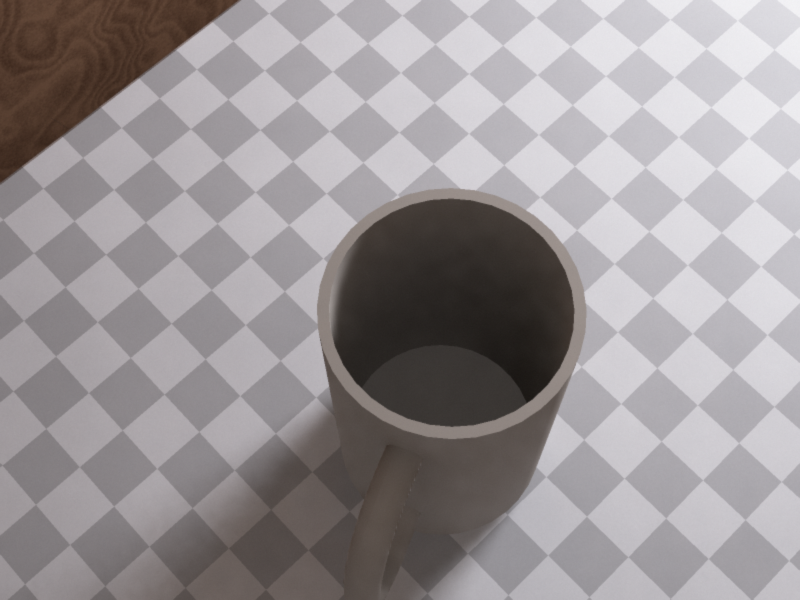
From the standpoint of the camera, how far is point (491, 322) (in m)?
0.385

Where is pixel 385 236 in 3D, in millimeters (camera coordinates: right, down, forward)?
(-4, -17, 324)

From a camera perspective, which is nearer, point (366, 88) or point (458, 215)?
point (458, 215)

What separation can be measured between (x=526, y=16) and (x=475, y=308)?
14.6 cm

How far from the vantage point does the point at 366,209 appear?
0.441 metres

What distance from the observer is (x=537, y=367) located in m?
0.375

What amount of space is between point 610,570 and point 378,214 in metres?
0.152

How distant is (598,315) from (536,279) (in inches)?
3.83

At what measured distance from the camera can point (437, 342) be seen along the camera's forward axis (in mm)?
414

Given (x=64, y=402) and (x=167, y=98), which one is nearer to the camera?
(x=64, y=402)

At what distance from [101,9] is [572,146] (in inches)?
9.61

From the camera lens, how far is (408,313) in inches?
15.14

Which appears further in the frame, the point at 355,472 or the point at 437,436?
the point at 355,472

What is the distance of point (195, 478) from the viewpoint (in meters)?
0.404

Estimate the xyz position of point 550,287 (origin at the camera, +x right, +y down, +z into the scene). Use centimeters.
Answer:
(4.0, -0.3, 32.6)

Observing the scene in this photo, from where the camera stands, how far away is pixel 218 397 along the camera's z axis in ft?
1.361

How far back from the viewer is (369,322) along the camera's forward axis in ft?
1.213

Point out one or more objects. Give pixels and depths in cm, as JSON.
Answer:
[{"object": "mug", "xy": [443, 353], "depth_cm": 41.6}]
